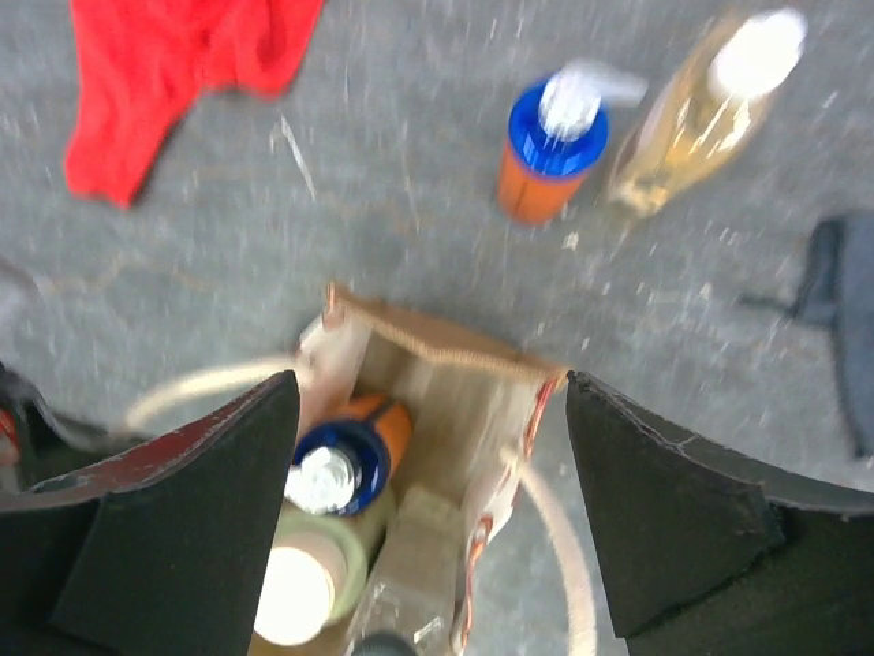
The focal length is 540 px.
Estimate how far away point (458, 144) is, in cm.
42.7
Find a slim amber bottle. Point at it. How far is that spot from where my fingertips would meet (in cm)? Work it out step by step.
Where the fingertips would meet: at (430, 390), depth ≈ 14.9 cm
Slim amber bottle: at (703, 103), depth ≈ 26.3 cm
Forward = object depth − fingertip depth = 26.3 − 14.9 = 11.4 cm
Right of the fingertips ≈ 13.5 cm
Down from the fingertips ≈ -12.9 cm
Distance = √(forward² + right² + down²) = √(11.4² + 13.5² + (-12.9)²) = 21.9 cm
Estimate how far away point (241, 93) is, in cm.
43.9
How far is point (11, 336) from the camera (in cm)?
44.7
